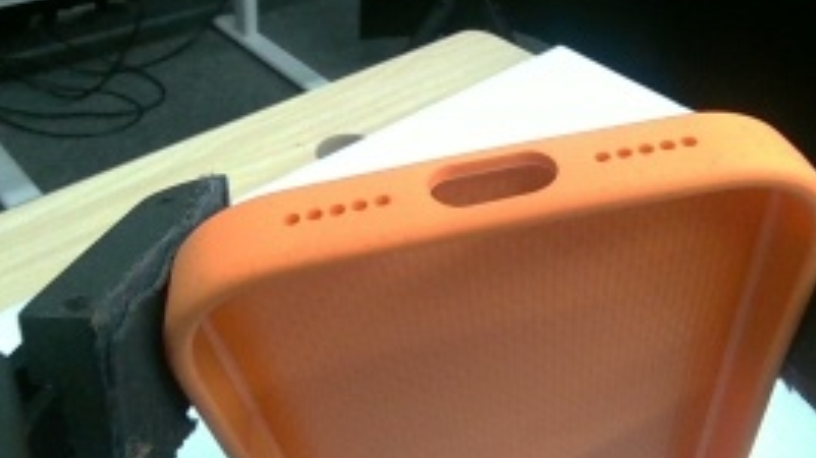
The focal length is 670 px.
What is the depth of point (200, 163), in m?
0.460
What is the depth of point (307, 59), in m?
1.867
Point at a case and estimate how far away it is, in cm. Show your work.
Position in the image: (502, 328)
Edge pixels: (166, 326), (796, 326)
Span in the image = 796 − 166 = 630 px
Physical span ≈ 7.6 cm
Depth = focal length × physical span / span in the image = 670 × 7.6 / 630 = 8.1 cm
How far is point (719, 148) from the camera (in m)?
0.071
